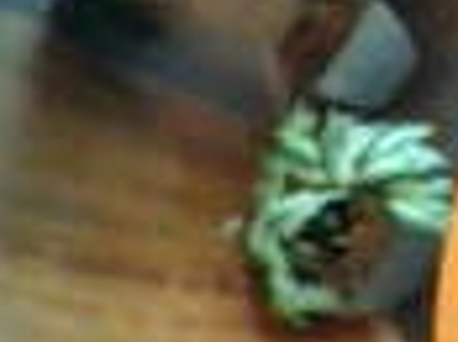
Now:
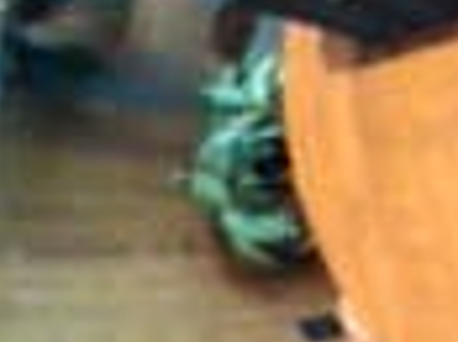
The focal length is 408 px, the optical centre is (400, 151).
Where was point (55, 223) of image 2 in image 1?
[92, 233]
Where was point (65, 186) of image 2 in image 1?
[105, 187]
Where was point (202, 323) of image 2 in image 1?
out of view
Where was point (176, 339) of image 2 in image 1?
out of view
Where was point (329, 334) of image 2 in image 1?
out of view
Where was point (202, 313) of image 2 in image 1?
out of view
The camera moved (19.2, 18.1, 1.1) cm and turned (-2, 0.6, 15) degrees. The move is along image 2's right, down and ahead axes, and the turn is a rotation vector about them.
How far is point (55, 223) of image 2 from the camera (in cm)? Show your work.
Same point in image 1: (92, 233)
Lens distortion: too large to triangulate
Depth ≈ 84.7 cm
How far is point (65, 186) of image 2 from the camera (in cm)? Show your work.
Same point in image 1: (105, 187)
Lens distortion: too large to triangulate
Depth ≈ 100.3 cm
